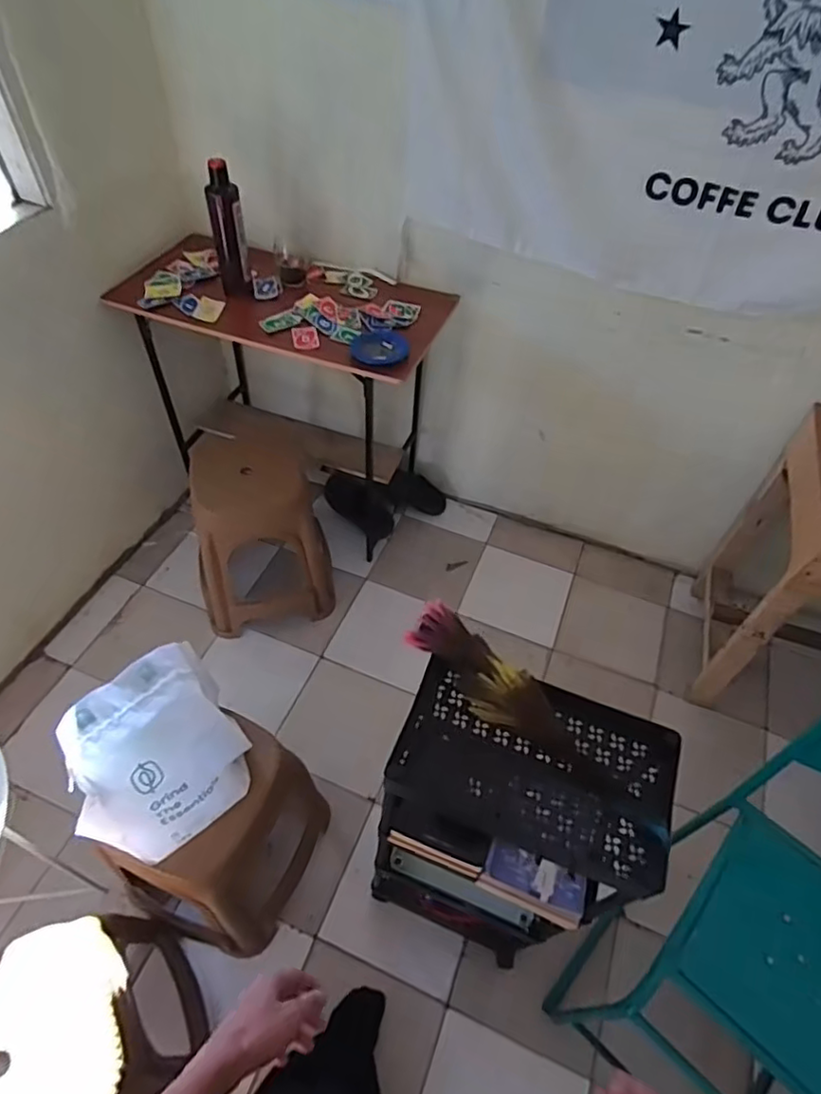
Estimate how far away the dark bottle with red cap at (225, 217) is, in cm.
138.3
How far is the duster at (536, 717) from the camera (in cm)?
75.3
